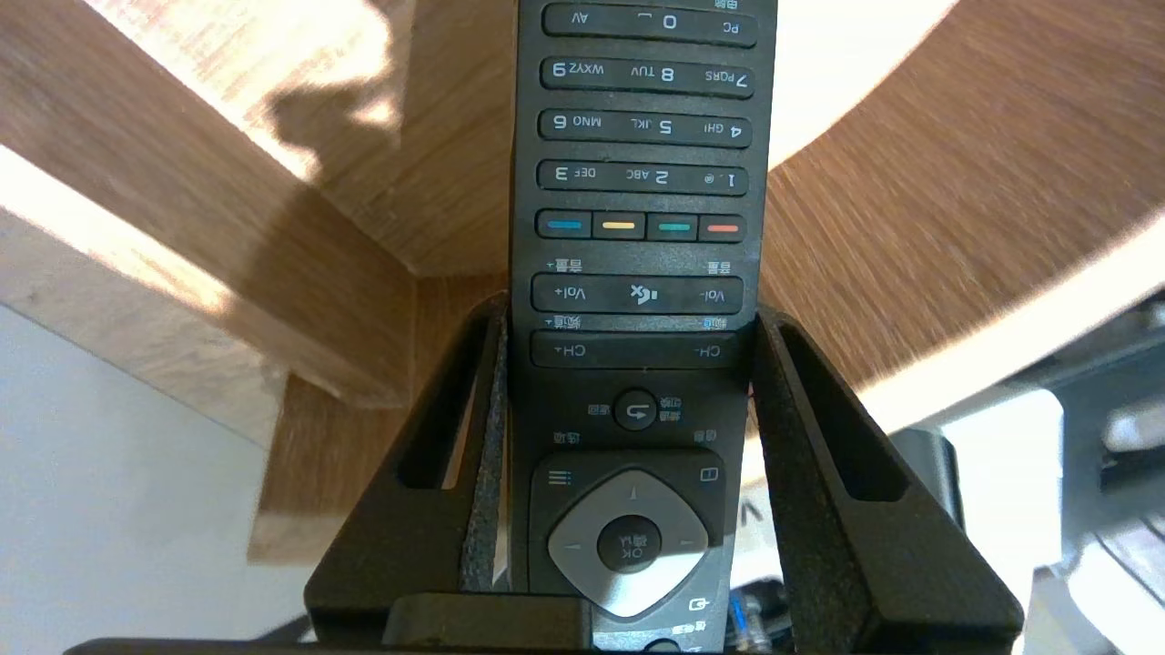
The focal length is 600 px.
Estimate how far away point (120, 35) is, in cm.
16.1
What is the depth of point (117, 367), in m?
0.85
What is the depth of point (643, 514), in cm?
10.3
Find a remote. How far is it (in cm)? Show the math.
Location: (643, 183)
Endpoints: (510, 319), (752, 327)
Apparent size = √((752 − 510)² + (327 − 319)²) = 242 px
Physical size ≈ 4.2 cm
Distance from the camera = focal length × physical size / apparent size = 600 × 4.2 / 242 = 10.4 cm
